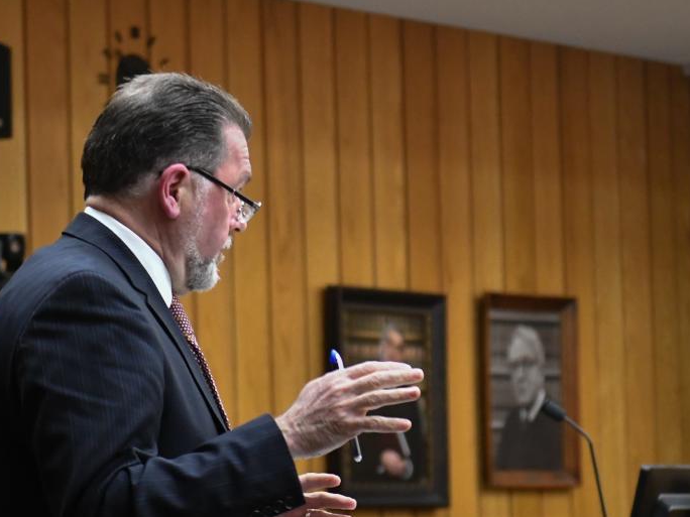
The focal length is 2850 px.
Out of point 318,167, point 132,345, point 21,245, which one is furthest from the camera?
point 318,167

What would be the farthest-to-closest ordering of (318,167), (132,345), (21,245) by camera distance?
(318,167) > (21,245) > (132,345)

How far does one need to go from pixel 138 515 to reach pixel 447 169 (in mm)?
7832

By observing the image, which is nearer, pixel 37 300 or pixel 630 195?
pixel 37 300

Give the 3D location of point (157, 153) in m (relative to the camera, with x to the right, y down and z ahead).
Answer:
(-0.28, -0.16, 4.23)

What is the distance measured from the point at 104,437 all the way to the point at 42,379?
0.12 meters

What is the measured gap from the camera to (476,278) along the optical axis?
1149 cm

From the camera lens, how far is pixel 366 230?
10.9 metres

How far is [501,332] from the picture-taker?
11577 millimetres

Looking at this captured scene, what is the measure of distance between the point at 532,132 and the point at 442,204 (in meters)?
0.82

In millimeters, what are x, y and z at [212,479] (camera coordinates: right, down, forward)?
(-172, 287, 3703)

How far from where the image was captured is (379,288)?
10.8 m

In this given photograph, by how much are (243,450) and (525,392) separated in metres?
7.94

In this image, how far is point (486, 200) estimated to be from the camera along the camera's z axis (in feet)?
38.0

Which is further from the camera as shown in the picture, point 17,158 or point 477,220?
point 477,220

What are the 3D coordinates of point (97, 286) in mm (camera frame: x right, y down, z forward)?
(-331, 38, 3810)

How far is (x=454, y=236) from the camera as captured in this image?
1136cm

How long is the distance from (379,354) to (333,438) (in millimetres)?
6975

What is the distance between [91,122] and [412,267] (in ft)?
6.51

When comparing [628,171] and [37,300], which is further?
[628,171]

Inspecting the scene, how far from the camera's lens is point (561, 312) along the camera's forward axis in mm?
11939

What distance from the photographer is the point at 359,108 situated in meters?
10.9

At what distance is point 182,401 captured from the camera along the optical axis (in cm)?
397
